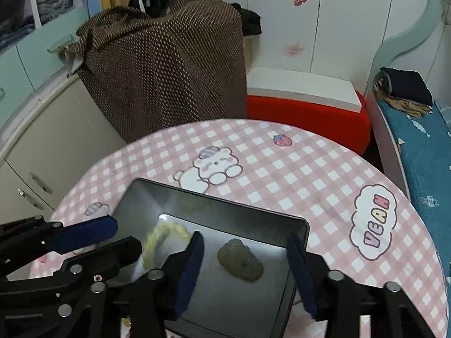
Q1. Hey, how wide's the pale green jade pendant @ (x=242, y=264) in centimetres? Answer in a sentence.
A1. A grasp on the pale green jade pendant @ (x=242, y=264) requires a jaw opening of about 2.8cm.

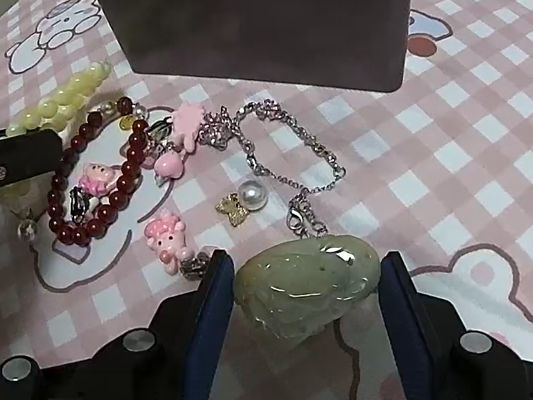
Q2. Hey, how wide's the green carved jade pendant @ (x=306, y=283) in centimetres? Answer in a sentence.
A2. A grasp on the green carved jade pendant @ (x=306, y=283) requires a jaw opening of about 2.8cm.

